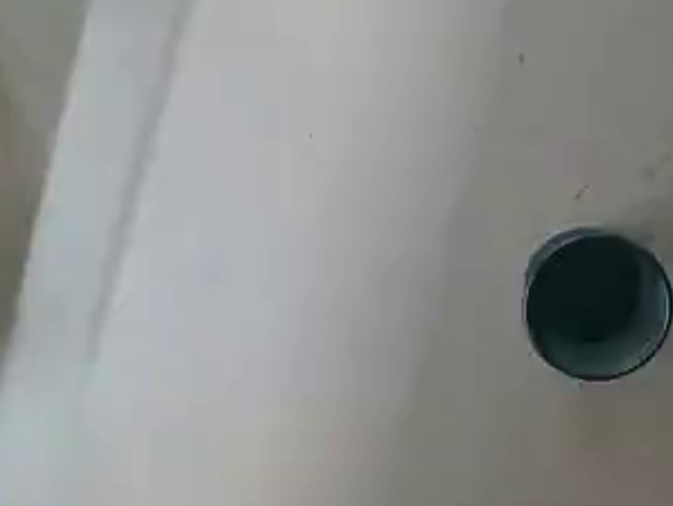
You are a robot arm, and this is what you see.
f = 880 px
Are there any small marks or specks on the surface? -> Yes, a few small specks.
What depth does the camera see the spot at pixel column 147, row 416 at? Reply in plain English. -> The picture puts the spot at pixel column 147, row 416 at a depth of 26.3 inches.
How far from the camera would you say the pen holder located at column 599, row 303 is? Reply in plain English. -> The distance from the camera to the pen holder located at column 599, row 303 is 23.0 inches.
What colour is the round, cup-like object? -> Dark teal.
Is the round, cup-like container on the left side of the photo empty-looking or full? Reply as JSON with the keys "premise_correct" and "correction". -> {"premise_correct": false, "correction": "The round, cup-like container is on the right side of the photo, not the left."}
